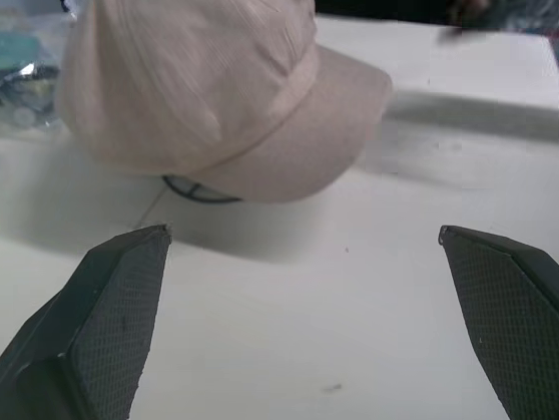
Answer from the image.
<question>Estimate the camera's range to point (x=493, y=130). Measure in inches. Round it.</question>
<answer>17</answer>
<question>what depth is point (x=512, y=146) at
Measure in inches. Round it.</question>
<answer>16</answer>
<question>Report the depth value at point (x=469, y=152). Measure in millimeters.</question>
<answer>402</answer>
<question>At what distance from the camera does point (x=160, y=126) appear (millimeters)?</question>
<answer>230</answer>
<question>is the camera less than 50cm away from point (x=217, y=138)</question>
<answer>yes</answer>
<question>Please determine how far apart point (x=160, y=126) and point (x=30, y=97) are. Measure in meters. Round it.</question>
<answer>0.28</answer>
